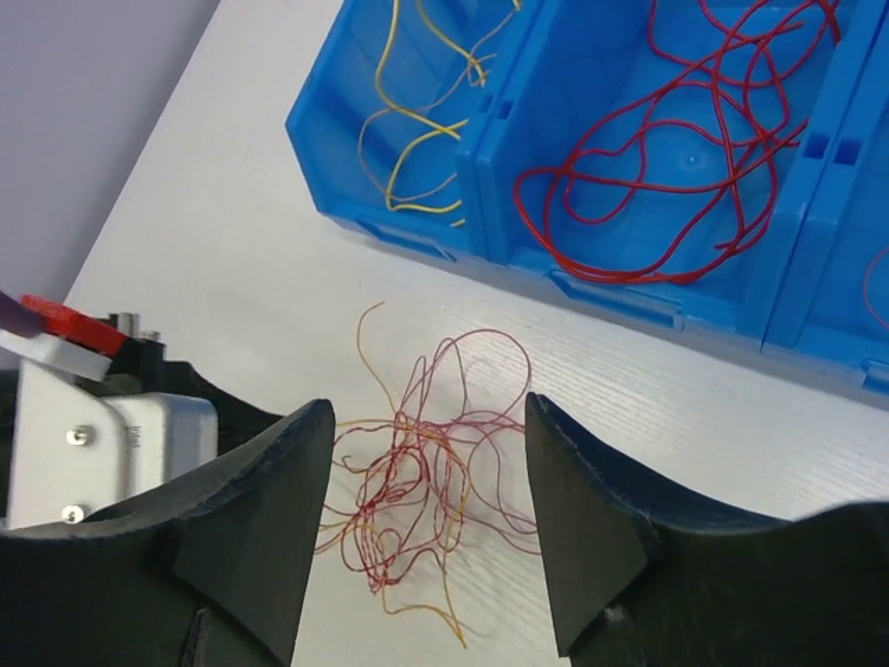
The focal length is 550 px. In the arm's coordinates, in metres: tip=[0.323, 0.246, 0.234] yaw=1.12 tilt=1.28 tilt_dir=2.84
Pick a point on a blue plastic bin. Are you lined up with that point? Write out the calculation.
Blue plastic bin: pixel (848, 353)
Where the gripper would land, going straight down: (599, 482)
Offset right in the picture ~ 0.125 m
Offset up in the picture ~ 0.042 m
Picture right, in the arm's axes = (cos(yaw), sin(yaw)) = (cos(1.12), sin(1.12)) = (0.436, 0.900)
Picture up, in the arm's axes = (-sin(yaw), cos(yaw)) = (-0.900, 0.436)
Move = offset right * picture right + offset up * picture up = 0.125 * (0.436, 0.900) + 0.042 * (-0.900, 0.436) = (0.017, 0.131) m
Goal = tip + move = (0.323, 0.246) + (0.017, 0.131) = (0.340, 0.377) m
Length of the move = sqrt(0.017**2 + 0.131**2) = 0.132 m
Lined up (within 0.02 m)? 0.132 >= 0.02, so no
